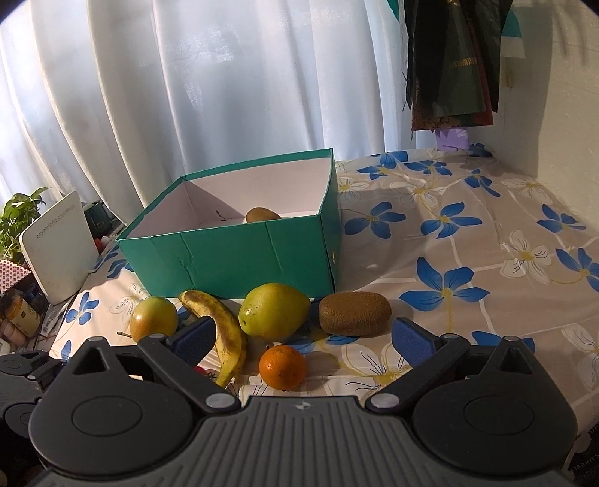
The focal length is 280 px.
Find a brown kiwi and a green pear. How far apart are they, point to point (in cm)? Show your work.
Brown kiwi: at (358, 313), depth ≈ 25.4 cm
Green pear: at (273, 310), depth ≈ 25.2 cm
Difference in the image plane ≈ 7.9 cm
Depth difference = 25.4 - 25.2 = 0.2 cm
Straight-line distance = √(difference in the image plane² + depth difference²) = √(7.9² + 0.2²) = 7.9 cm
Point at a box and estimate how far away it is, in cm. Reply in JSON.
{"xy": [192, 239], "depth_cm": 29.0}
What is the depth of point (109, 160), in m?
0.56
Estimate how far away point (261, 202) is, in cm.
48.8
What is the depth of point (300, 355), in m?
0.23
